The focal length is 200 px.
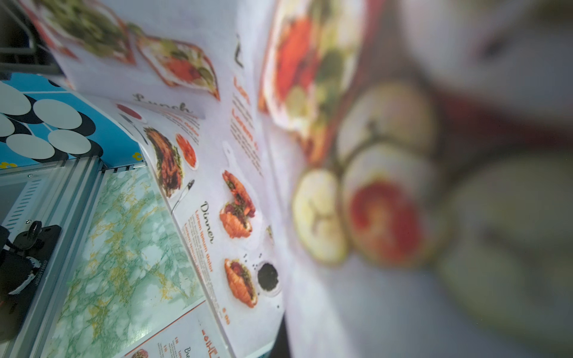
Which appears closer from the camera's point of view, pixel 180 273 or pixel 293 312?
pixel 293 312

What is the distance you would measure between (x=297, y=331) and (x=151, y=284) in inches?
18.19

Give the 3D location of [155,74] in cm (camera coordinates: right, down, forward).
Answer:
(-5.9, -3.9, 8.2)

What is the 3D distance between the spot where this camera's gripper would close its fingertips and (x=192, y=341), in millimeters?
373

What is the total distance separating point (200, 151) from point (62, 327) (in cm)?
48.5

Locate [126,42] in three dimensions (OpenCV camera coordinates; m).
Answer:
(-0.061, -0.044, 0.071)

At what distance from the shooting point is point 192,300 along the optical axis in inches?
14.90

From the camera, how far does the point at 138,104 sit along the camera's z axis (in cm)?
9.7

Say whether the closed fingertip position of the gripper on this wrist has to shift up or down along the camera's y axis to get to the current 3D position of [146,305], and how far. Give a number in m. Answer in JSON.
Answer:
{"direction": "down", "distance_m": 0.174}

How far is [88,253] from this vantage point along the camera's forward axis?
1.375 feet

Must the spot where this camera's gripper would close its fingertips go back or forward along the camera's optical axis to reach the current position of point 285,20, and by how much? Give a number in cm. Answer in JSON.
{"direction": "back", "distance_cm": 4.1}

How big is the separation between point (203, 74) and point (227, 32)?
2.1 cm

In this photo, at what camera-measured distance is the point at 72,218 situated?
1.518 ft

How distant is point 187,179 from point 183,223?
4.3 cm

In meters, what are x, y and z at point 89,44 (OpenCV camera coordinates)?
(-0.080, -0.047, 0.077)

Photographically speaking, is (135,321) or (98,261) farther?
(98,261)

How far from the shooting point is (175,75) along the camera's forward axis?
81 mm

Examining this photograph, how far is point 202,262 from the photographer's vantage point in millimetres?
136

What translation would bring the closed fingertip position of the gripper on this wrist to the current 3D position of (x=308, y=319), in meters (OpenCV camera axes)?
(0.003, -0.006, -0.029)

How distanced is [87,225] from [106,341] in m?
0.26

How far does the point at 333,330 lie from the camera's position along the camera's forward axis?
0.213 feet

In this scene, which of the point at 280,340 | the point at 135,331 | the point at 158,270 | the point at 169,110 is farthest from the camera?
the point at 158,270

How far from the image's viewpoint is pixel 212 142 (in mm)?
102

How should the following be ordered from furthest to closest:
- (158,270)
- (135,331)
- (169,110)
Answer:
(158,270) → (135,331) → (169,110)

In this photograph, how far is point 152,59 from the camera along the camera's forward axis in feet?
0.25

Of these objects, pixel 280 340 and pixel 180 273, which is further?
pixel 180 273

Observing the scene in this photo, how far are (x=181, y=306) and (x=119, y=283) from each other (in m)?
0.13
